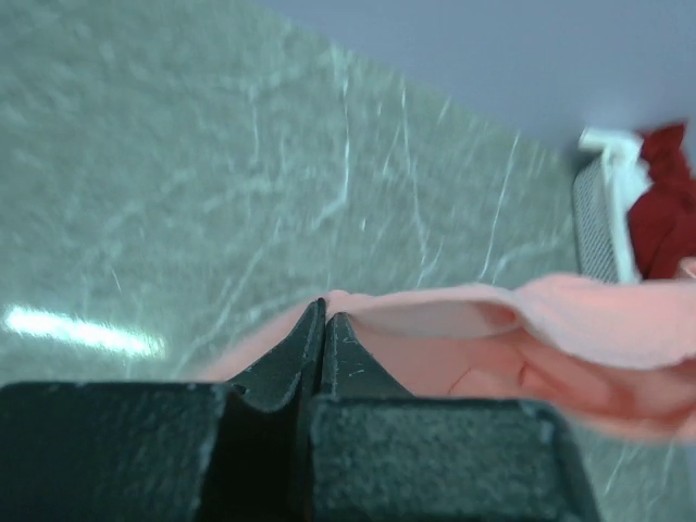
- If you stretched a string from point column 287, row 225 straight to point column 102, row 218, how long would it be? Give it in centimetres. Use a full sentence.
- Going straight from point column 287, row 225 to point column 102, row 218 covers 19.4 centimetres.
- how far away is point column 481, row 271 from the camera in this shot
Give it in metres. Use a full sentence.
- Point column 481, row 271 appears at a camera distance of 0.613 metres.
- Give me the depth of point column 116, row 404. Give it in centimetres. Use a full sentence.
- The depth of point column 116, row 404 is 3.3 centimetres.
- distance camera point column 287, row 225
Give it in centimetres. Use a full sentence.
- From the viewpoint of this photo, point column 287, row 225 is 50.8 centimetres away.
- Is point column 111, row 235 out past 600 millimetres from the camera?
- No.
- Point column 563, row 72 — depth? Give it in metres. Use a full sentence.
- Along the camera's viewing axis, point column 563, row 72 is 0.642 metres out.
